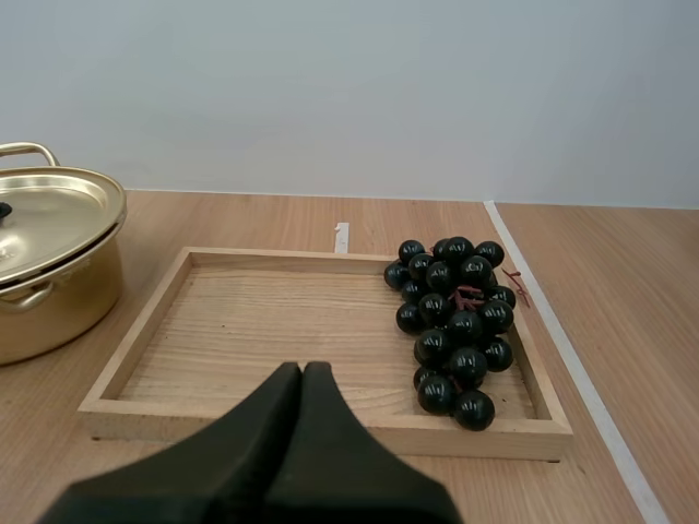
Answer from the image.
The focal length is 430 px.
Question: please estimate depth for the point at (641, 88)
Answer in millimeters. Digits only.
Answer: 409

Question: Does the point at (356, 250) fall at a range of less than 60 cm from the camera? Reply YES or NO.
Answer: YES

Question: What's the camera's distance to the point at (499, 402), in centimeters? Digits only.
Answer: 25.3

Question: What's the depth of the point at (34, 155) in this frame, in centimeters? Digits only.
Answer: 46.1

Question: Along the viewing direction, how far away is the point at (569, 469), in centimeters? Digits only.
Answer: 22.7

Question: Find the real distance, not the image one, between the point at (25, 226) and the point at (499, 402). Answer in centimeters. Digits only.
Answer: 31.9

